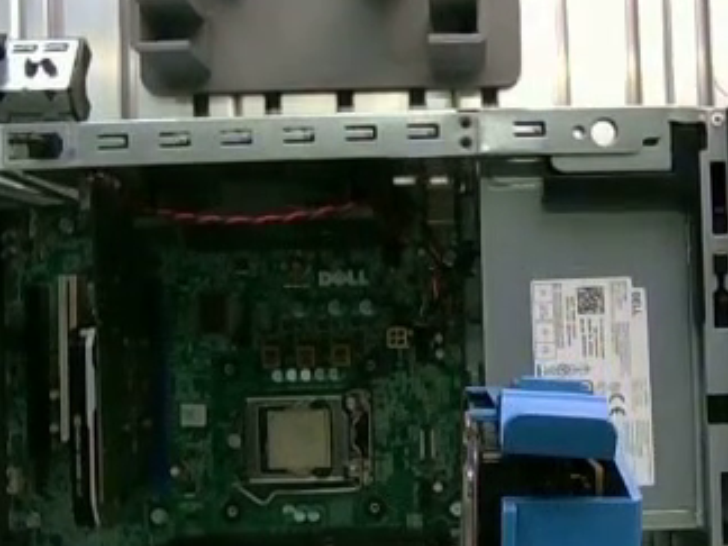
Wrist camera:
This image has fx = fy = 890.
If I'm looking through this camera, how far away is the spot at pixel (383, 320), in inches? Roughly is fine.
Maybe 18 inches.
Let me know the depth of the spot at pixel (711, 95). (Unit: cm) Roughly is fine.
48 centimetres from the camera.
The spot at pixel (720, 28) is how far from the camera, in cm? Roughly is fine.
48 centimetres or so.
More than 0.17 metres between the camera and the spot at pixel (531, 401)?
No
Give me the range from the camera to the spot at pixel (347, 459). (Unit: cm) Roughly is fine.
Close to 46 centimetres.
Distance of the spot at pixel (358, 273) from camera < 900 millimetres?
Yes
